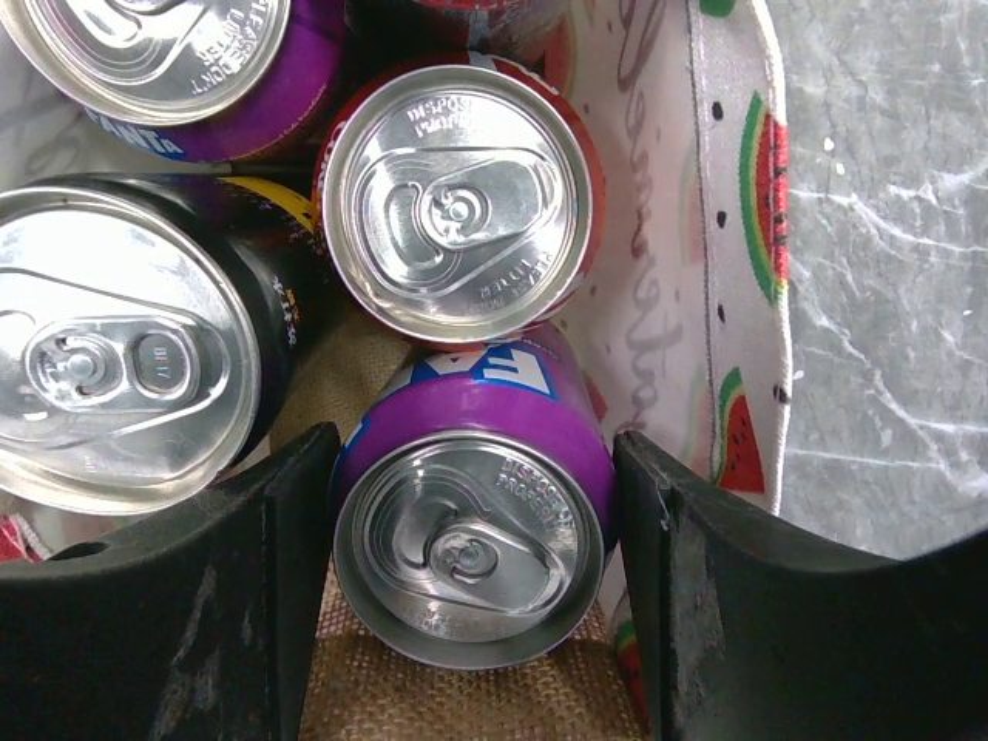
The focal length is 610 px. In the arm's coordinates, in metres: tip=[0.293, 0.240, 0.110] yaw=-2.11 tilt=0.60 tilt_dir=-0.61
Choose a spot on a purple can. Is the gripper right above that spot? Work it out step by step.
Purple can: at (471, 533)
Going straight down, the gripper lands at: (493, 434)
Gap right in the picture ≈ -0.004 m
Gap up in the picture ≈ 0.000 m
Picture right, in the arm's axes = (cos(yaw), sin(yaw)) = (cos(-2.11), sin(-2.11)) = (-0.513, -0.858)
Picture up, in the arm's axes = (-sin(yaw), cos(yaw)) = (0.858, -0.513)
Move = gap right · picture right + gap up · picture up = -0.004 · (-0.513, -0.858) + 0.000 · (0.858, -0.513) = (0.002, 0.003) m
Target = tip + move = (0.293, 0.240) + (0.002, 0.003) = (0.295, 0.243) m
Distance to move = √(0.002² + 0.003²) = 0.004 m
Lined up (within 0.02 m)? 0.004 < 0.02, so yes
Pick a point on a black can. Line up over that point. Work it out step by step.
Black can: at (124, 371)
Going straight down, the gripper lands at: (493, 434)
Gap right in the picture ≈ -0.058 m
Gap up in the picture ≈ 0.031 m
Picture right, in the arm's axes = (cos(yaw), sin(yaw)) = (cos(-2.11), sin(-2.11)) = (-0.513, -0.858)
Picture up, in the arm's axes = (-sin(yaw), cos(yaw)) = (0.858, -0.513)
Move = gap right · picture right + gap up · picture up = -0.058 · (-0.513, -0.858) + 0.031 · (0.858, -0.513) = (0.056, 0.034) m
Target = tip + move = (0.293, 0.240) + (0.056, 0.034) = (0.349, 0.274) m
Distance to move = √(0.056² + 0.034²) = 0.066 m
Already lined up (within 0.02 m)? 0.066 ≥ 0.02, so no
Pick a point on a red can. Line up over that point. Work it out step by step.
Red can: at (456, 209)
Going straight down, the gripper lands at: (493, 434)
Gap right in the picture ≈ -0.007 m
Gap up in the picture ≈ 0.055 m
Picture right, in the arm's axes = (cos(yaw), sin(yaw)) = (cos(-2.11), sin(-2.11)) = (-0.513, -0.858)
Picture up, in the arm's axes = (-sin(yaw), cos(yaw)) = (0.858, -0.513)
Move = gap right · picture right + gap up · picture up = -0.007 · (-0.513, -0.858) + 0.055 · (0.858, -0.513) = (0.051, -0.022) m
Target = tip + move = (0.293, 0.240) + (0.051, -0.022) = (0.344, 0.218) m
Distance to move = √(0.051² + (-0.022)²) = 0.056 m
Already lined up (within 0.02 m)? 0.056 ≥ 0.02, so no
